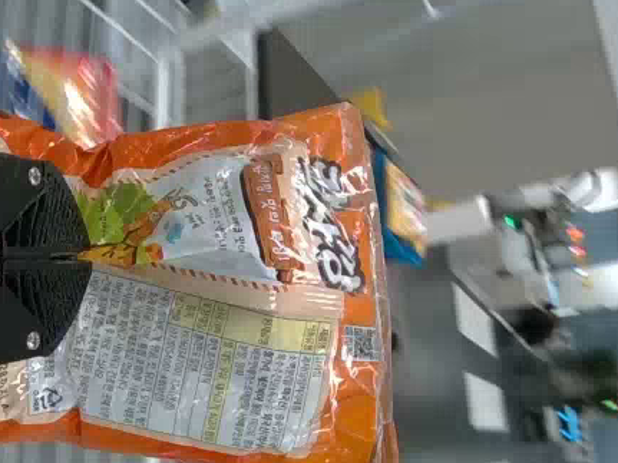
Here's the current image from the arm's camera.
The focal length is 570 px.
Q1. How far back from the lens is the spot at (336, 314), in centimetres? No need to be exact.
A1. 20

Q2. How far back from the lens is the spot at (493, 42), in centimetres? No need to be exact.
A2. 154

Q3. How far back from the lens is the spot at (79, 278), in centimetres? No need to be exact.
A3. 16

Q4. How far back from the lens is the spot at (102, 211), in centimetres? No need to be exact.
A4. 19

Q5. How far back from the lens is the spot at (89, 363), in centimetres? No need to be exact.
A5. 18

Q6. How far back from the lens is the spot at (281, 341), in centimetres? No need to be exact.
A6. 19

